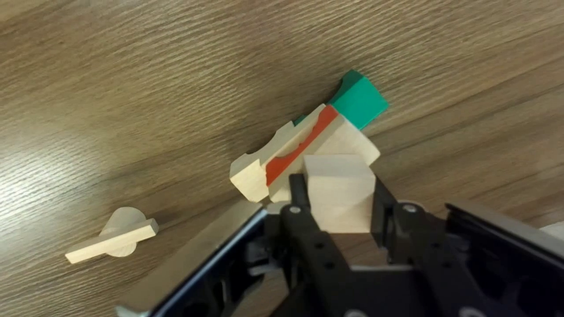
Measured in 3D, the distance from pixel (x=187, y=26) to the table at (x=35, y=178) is 17.6 centimeters.
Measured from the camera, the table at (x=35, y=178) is 26.2 centimeters away.
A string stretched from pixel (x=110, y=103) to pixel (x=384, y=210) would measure 21.0 centimeters.
